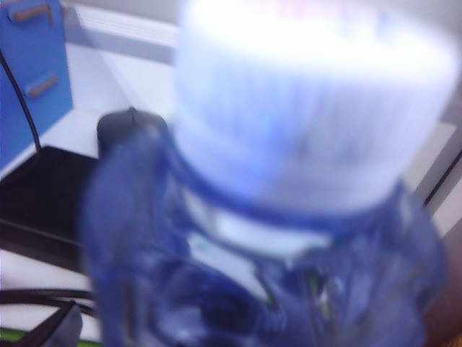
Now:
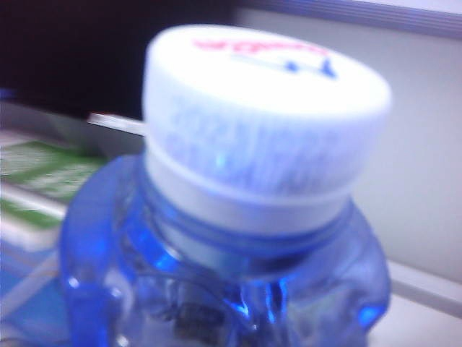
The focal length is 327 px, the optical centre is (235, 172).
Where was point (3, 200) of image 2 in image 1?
out of view
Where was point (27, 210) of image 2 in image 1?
out of view
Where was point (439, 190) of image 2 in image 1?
out of view
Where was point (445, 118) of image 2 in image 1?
out of view
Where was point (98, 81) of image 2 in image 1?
out of view
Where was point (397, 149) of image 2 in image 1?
out of view
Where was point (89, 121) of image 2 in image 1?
out of view
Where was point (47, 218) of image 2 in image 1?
out of view
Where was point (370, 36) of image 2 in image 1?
out of view
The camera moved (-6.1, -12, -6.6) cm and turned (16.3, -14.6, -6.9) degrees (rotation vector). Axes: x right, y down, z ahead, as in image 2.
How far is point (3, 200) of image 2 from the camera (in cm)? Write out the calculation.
Match in image 1: out of view, so can't triangulate
Estimated depth ≈ 33.2 cm
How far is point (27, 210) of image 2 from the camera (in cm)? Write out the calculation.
Match in image 1: out of view, so can't triangulate
Estimated depth ≈ 32.3 cm
